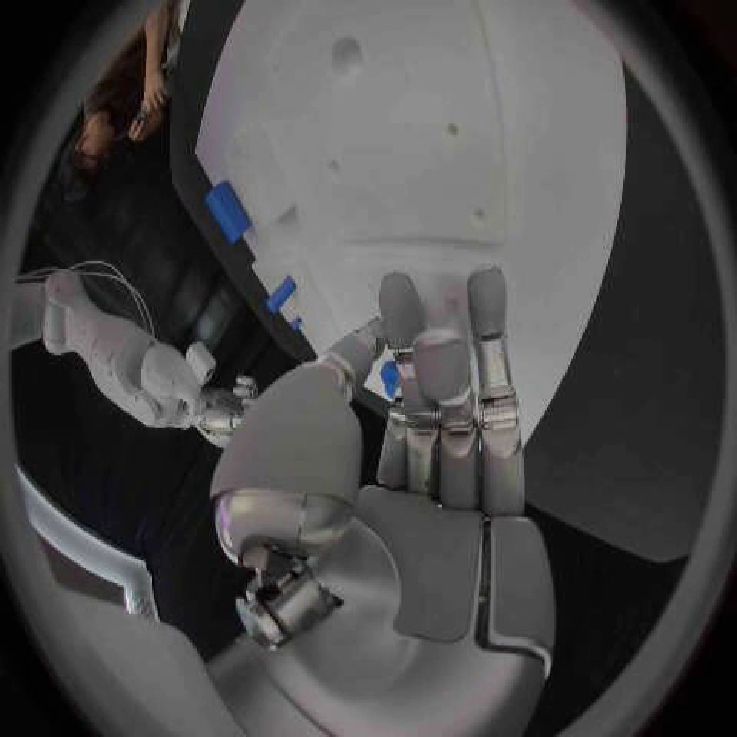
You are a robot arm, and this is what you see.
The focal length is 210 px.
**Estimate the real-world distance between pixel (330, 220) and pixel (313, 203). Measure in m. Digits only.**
0.017

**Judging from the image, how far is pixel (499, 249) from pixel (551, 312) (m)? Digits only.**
0.040

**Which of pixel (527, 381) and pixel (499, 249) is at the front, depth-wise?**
pixel (499, 249)

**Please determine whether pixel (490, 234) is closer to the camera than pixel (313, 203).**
Yes.

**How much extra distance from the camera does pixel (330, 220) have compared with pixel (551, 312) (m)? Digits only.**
0.048

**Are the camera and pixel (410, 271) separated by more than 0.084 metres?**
Yes.

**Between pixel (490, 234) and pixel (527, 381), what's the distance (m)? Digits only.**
0.101

